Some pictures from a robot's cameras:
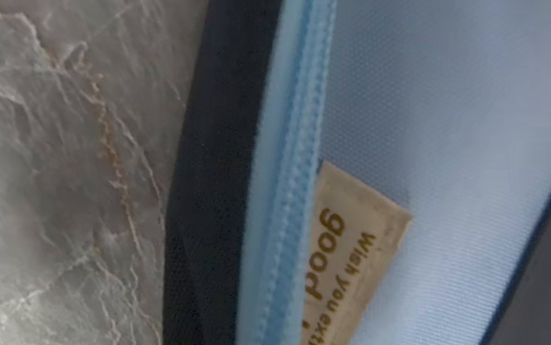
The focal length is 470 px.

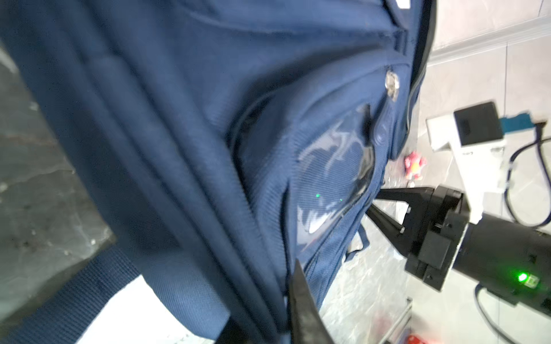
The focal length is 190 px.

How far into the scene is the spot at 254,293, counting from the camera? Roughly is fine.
Approximately 6 cm.

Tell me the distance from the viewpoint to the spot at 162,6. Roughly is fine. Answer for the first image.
I'd say 9 cm.

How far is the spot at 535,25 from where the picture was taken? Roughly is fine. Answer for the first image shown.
Maybe 11 cm.

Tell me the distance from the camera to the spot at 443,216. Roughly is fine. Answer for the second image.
Approximately 18 cm.

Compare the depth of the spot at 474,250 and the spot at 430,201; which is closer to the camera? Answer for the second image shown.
The spot at 474,250 is the nearer one.

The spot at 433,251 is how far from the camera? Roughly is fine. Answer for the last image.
I'd say 16 cm.

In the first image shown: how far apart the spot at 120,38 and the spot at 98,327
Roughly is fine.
Estimated: 6 cm.

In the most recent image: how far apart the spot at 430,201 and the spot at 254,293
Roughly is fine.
Just about 19 cm.

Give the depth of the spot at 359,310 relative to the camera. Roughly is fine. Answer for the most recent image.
It's 33 cm away.

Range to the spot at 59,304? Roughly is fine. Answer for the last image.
It's roughly 9 cm from the lens.

